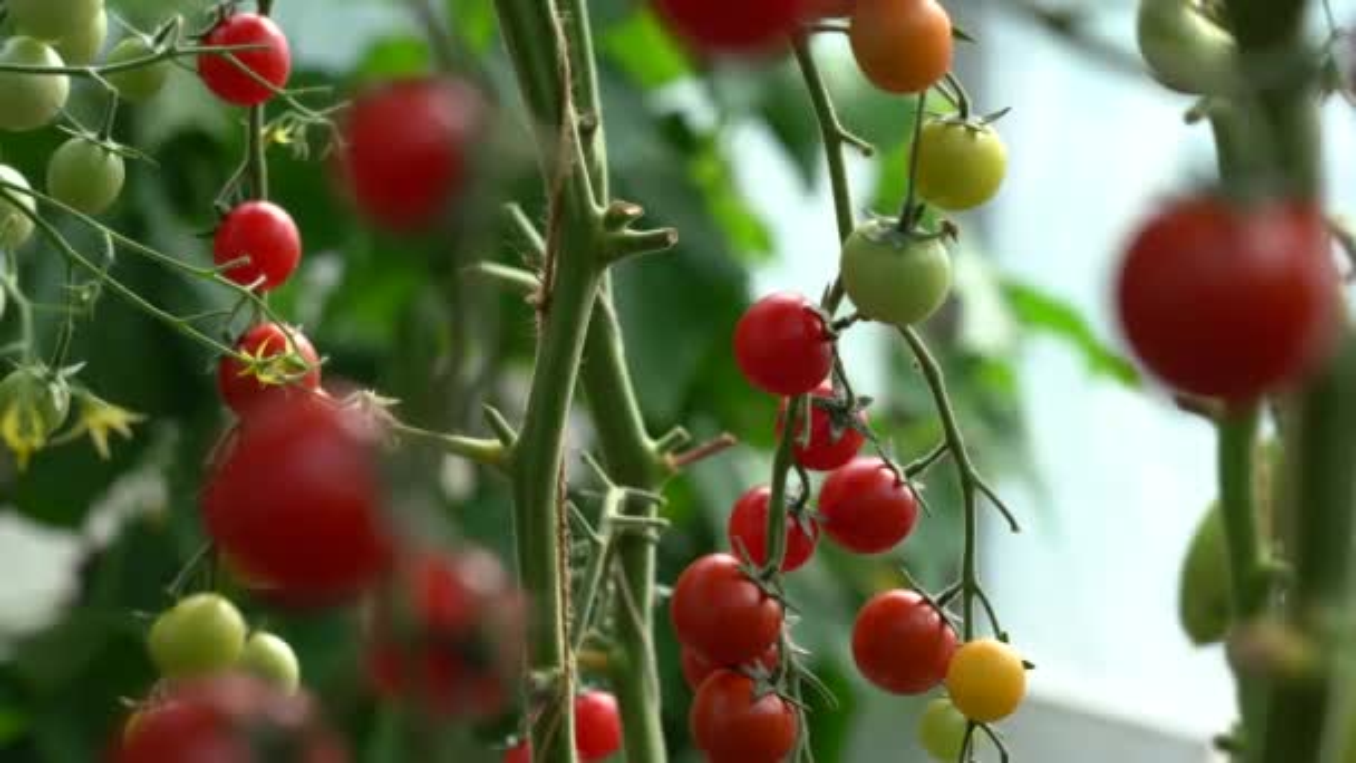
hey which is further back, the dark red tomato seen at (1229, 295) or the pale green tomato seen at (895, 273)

the pale green tomato

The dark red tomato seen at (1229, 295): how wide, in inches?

1.2 inches

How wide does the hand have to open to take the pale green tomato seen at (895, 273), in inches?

0.9 inches

